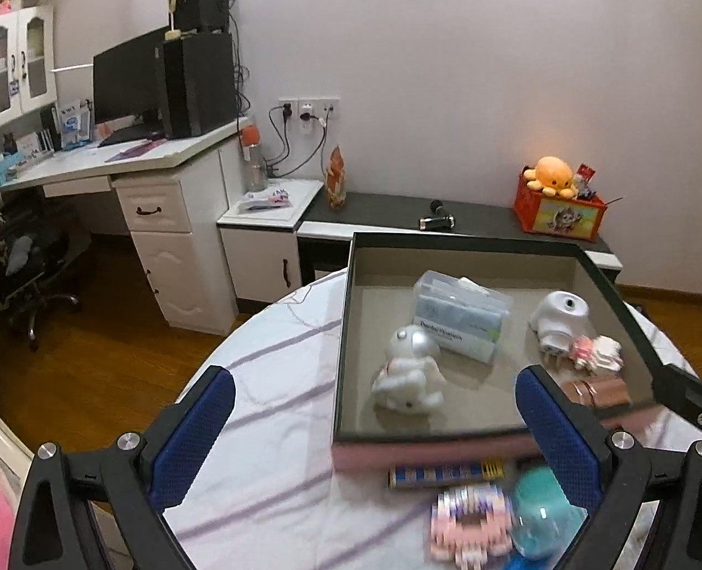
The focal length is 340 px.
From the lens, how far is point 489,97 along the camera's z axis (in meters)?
1.049

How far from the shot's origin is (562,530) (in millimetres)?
141

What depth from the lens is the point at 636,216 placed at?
1.161 metres

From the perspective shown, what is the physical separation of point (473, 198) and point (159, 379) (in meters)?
1.438

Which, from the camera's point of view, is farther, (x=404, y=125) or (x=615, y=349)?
(x=404, y=125)

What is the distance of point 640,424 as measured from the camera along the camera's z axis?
190mm

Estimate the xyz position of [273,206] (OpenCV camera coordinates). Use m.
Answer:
(-0.281, -0.279, 1.181)

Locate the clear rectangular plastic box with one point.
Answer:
(461, 317)

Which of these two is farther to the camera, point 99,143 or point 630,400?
point 99,143

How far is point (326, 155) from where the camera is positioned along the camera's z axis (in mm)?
1307

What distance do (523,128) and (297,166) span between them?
933 millimetres

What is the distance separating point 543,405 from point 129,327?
1.635 metres

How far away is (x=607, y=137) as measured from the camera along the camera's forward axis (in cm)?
100.3

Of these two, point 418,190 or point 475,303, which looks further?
point 418,190

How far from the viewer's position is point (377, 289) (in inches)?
14.84

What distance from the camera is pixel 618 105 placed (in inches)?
35.72

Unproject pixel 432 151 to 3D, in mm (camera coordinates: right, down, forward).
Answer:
(313, -519, 1225)

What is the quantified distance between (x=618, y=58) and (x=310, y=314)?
148.4cm
